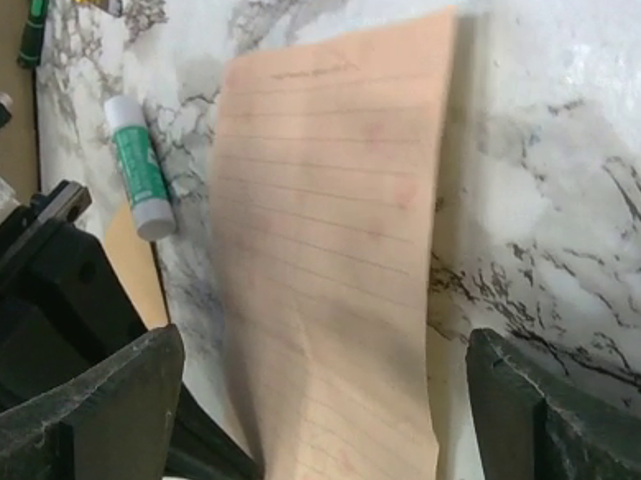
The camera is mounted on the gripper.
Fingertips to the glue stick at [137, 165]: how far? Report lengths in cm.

Close to 21.1 cm.

